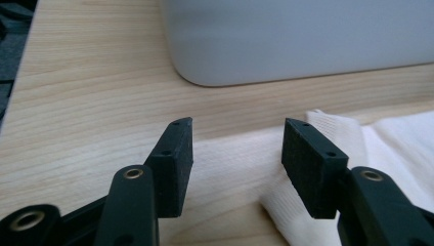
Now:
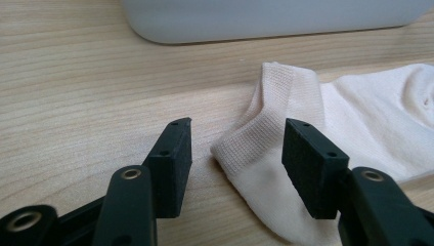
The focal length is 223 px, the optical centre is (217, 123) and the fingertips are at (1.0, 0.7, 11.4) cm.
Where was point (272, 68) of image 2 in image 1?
[317, 117]
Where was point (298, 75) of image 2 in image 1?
[342, 124]
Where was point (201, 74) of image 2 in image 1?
[242, 116]
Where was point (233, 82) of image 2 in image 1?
[274, 124]
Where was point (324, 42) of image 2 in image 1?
[359, 81]
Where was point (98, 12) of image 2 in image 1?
[145, 56]
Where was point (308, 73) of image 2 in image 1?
[351, 121]
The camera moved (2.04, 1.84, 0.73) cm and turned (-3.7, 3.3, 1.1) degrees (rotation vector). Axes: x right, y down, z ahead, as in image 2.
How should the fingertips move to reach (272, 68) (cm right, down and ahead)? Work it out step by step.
Same point in image 1: (317, 117)
Lens distortion: small
Without the rotation = (317, 117) rotated by (3.7, -3.3, -1.1) degrees = (302, 101)
Shift in y = 101 - 68 = 33 px
Pixels from centre = 101 - 123 = -22 px
Depth = (focal length * move down - pixels from centre * move ahead) / shift = (223 * 1.84 - (-22) * 0.73) / 33 = (410.32 - (-16.06)) / 33 = 426.38 / 33 = 12.9 cm
Right of the camera = (x - centre x) * depth / focal length = (272 - 217) * 12.9 / 223 = 3.2 cm
Down from the camera = (y - centre y) * depth / focal length = (68 - 123) * 12.9 / 223 = -3.2 cm
Offset = (right, down, depth) - fingertips = (3.2, -3.2, 12.9) - (1.0, 0.7, 11.4) = (2.2, -3.9, 1.5) cm
Would closing now pinch that exact spot? no
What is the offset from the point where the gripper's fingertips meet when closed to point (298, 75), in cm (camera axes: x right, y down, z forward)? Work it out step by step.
Same point in image 1: (342, 124)
Lens distortion: small
Without the rotation = (342, 124) rotated by (3.7, -3.3, -1.1) degrees = (326, 108)
Shift in y = 108 - 75 = 33 px
Pixels from centre = 108 - 123 = -15 px
Depth = (focal length * move down - pixels from centre * move ahead) / shift = (223 * 1.84 - (-15) * 0.73) / 33 = (410.32 - (-10.95)) / 33 = 421.27 / 33 = 12.8 cm
Right of the camera = (x - centre x) * depth / focal length = (298 - 217) * 12.8 / 223 = 4.6 cm
Down from the camera = (y - centre y) * depth / focal length = (75 - 123) * 12.8 / 223 = -2.8 cm
Offset = (right, down, depth) - fingertips = (4.6, -2.8, 12.8) - (1.0, 0.7, 11.4) = (3.6, -3.5, 1.4) cm
Would closing now pinch that exact spot? no
